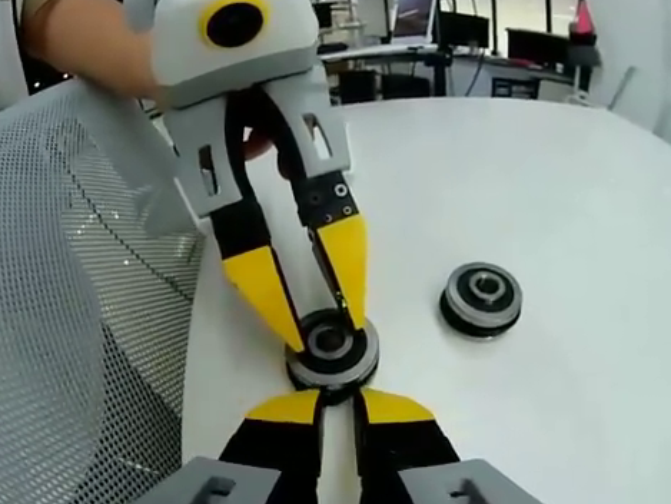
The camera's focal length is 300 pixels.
Distance, the point at (415,468) to the point at (581,116)? Measure in centimetres. A rough figure will do. Format: JSON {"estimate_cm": 84}
What is the distance between the camera and the point at (472,438)? Measure in centimetres. A rough figure will do. Format: JSON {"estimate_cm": 10}
For the point at (452,367) and the point at (525,83), which is farther from the camera? Format: JSON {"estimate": "point at (525,83)"}
How far away does the point at (415,468) sit from the point where this was shot? Measure in centimetres. A rough figure will do. Format: JSON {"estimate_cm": 5}
